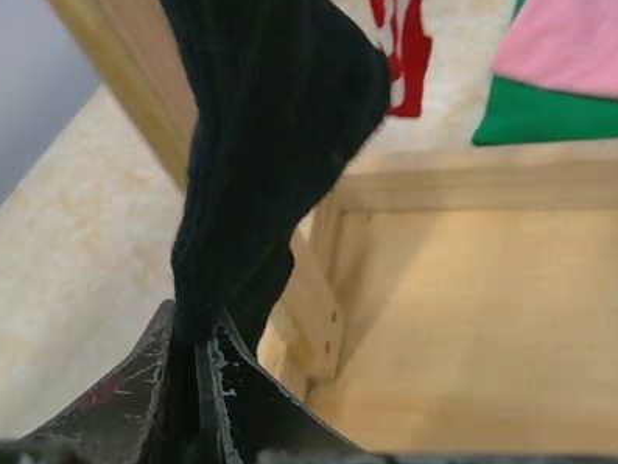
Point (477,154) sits 42.9 cm from the camera.
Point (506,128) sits 46.9 cm from the camera.
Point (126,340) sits 49.9 cm from the camera.
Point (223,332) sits 11.8 cm from the camera.
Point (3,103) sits 65.6 cm from the camera.
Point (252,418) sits 8.4 cm from the camera.
